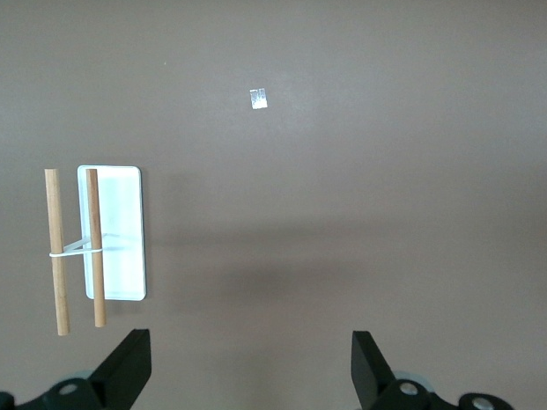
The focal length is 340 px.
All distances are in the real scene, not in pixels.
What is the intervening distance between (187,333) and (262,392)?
18.1cm

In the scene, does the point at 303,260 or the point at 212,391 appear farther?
the point at 212,391

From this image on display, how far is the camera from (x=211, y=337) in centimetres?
61.7

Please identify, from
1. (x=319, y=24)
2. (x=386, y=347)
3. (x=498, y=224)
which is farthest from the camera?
(x=386, y=347)

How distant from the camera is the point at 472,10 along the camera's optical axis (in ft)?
1.728

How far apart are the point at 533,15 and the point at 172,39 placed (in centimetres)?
56.2

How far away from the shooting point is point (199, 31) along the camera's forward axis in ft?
1.777

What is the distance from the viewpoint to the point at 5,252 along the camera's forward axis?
1.976ft

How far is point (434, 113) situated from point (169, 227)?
48.0cm

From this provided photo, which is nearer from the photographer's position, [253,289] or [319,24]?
[319,24]

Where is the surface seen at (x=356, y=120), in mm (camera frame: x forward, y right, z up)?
(556, 134, 138)

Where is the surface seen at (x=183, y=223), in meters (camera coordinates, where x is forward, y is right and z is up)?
(0.587, -0.155, -0.031)

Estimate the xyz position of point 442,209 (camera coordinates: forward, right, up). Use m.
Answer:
(0.573, 0.285, -0.008)

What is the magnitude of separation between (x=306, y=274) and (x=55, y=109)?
1.662 feet

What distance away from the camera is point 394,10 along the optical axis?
1.738 feet

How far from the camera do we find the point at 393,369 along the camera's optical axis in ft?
2.021

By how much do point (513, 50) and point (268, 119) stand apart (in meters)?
0.399

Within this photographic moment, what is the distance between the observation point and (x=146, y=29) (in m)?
0.543

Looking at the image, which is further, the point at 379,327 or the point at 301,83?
the point at 379,327

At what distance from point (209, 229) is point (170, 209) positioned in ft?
0.243

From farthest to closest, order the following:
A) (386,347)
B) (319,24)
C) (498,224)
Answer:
(386,347) → (498,224) → (319,24)

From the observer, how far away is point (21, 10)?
543mm

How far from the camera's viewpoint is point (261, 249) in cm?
59.1
